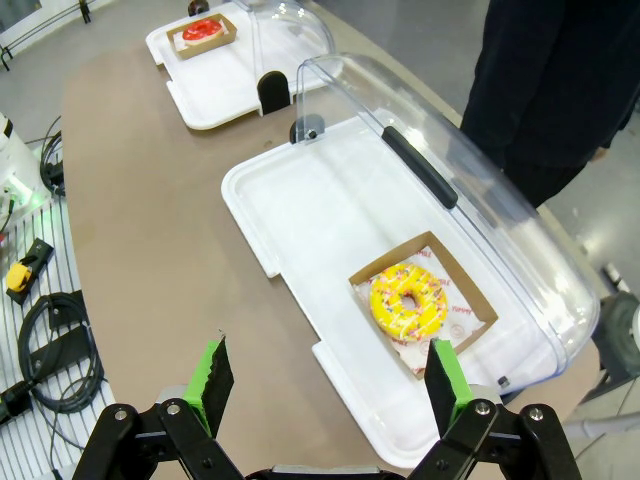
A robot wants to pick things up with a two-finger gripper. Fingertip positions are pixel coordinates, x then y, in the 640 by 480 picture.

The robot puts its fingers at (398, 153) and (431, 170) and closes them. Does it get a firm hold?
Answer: No

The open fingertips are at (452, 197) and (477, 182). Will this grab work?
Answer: No

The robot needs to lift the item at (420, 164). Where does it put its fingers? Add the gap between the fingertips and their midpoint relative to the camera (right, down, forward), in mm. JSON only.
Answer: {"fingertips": [[403, 174], [435, 161]], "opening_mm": 43, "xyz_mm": [84, -67, 291]}

